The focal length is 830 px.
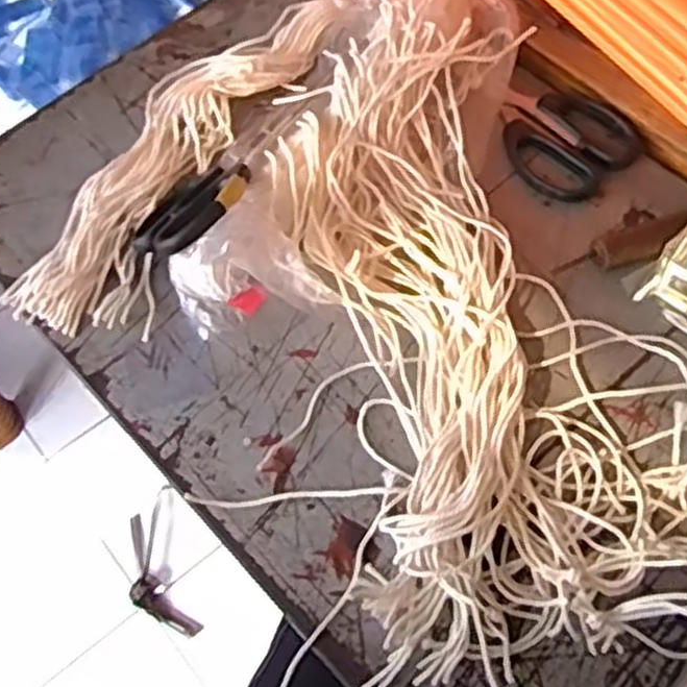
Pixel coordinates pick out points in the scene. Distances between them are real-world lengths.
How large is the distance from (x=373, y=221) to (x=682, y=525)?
0.236 metres

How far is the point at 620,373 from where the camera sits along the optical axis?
1.502ft

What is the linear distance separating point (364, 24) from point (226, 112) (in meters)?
0.110

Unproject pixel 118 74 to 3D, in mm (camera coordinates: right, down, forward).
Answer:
(-156, -186, 578)

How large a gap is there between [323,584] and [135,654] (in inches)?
35.97

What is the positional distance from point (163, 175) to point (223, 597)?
0.899 m

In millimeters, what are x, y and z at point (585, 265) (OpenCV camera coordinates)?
(140, -45, 482)

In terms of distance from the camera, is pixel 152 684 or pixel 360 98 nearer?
pixel 360 98

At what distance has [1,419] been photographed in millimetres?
1349

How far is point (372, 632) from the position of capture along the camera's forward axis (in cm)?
40.0

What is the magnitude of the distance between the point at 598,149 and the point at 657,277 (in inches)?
3.80

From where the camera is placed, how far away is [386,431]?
1.451 ft

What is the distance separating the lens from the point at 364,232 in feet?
1.571

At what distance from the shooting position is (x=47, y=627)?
4.059 feet

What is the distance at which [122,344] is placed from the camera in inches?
18.65

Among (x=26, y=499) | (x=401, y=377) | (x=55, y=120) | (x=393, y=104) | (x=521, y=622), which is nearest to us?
(x=521, y=622)

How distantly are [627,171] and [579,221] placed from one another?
48mm

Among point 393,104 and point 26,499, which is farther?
point 26,499

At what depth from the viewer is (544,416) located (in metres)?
0.437

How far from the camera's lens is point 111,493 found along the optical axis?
52.41 inches

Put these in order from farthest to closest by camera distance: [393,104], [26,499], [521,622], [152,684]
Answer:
1. [26,499]
2. [152,684]
3. [393,104]
4. [521,622]

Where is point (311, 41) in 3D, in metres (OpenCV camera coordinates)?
(-0.022, -0.202, 0.560)

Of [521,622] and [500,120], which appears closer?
[521,622]
